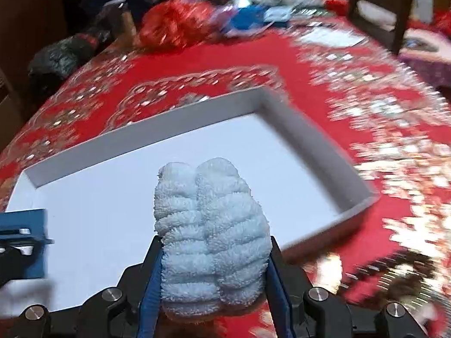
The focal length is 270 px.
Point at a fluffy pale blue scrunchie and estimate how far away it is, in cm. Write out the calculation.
Position in the image: (212, 229)
Endpoints: (162, 242), (269, 233)
Size in pixels = sqrt((269 - 162)**2 + (242 - 233)**2) = 107 px
Physical size ~ 4.6 cm
Distance = focal length * physical size / size in pixels = 270 * 4.6 / 107 = 11.6 cm
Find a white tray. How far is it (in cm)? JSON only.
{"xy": [95, 190], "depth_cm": 28.6}
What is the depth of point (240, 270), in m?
0.097
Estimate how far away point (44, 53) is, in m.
0.769
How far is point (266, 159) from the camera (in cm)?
26.8
